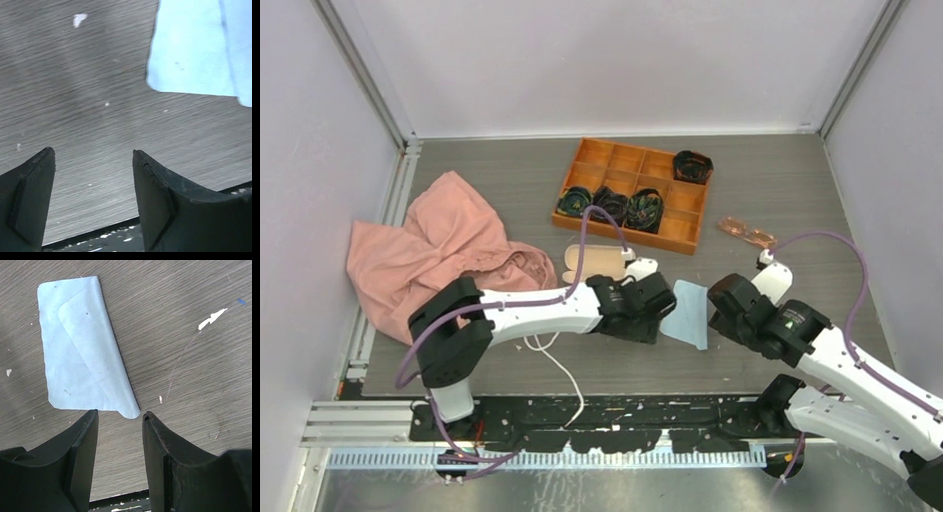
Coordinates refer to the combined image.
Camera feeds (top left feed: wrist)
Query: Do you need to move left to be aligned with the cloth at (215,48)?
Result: No
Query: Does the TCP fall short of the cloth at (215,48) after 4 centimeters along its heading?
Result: Yes
